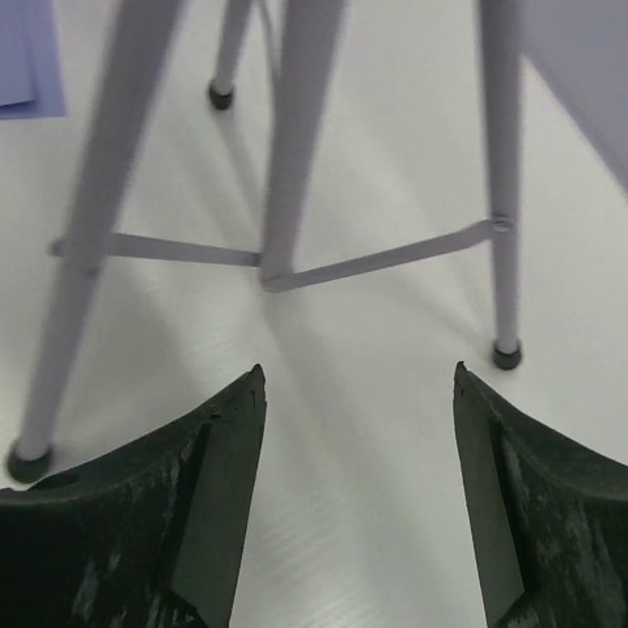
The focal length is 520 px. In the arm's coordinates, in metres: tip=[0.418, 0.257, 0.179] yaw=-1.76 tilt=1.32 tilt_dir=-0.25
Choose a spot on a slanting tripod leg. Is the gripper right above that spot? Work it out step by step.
Slanting tripod leg: pixel (144, 26)
Spot straight below the gripper: (295, 471)
Gap right in the image ≈ -0.061 m
Gap up in the image ≈ 0.060 m
Image right, in the arm's axes = (cos(yaw), sin(yaw)) = (cos(-1.76), sin(-1.76)) = (-0.188, -0.982)
Image up, in the arm's axes = (-sin(yaw), cos(yaw)) = (0.982, -0.188)
Move = gap right · image right + gap up · image up = -0.061 · (-0.188, -0.982) + 0.060 · (0.982, -0.188) = (0.070, 0.049) m
Target = tip + move = (0.418, 0.257) + (0.070, 0.049) = (0.488, 0.306) m
Distance to move = √(0.070² + 0.049²) = 0.085 m
Lined up (within 0.02 m)? 0.085 ≥ 0.02, so no
